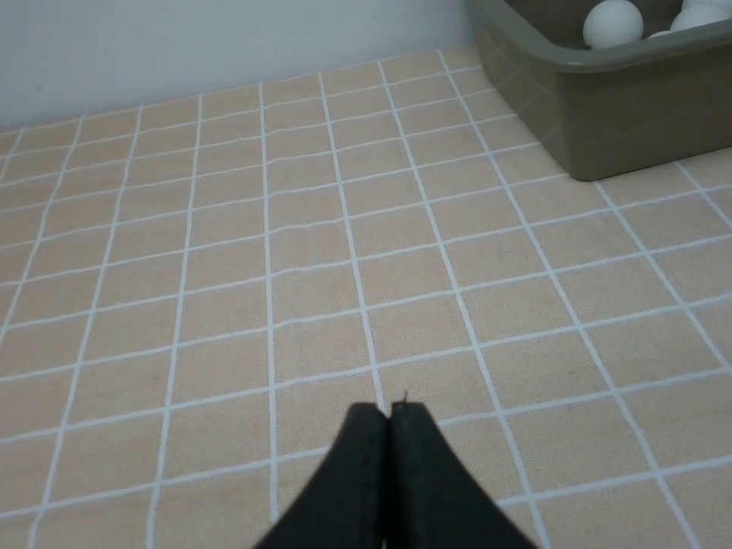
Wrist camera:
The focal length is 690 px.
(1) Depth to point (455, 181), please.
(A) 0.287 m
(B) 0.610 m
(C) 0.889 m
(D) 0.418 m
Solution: (D)
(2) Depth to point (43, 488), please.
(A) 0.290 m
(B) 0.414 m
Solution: (A)
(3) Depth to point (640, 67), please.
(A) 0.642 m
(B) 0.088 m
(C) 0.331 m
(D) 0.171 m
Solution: (C)
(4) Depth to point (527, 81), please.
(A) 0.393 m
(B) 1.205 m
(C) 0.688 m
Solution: (A)
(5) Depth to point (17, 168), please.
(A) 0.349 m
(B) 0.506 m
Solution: (B)
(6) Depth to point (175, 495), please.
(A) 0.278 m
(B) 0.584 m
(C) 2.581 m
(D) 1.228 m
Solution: (A)
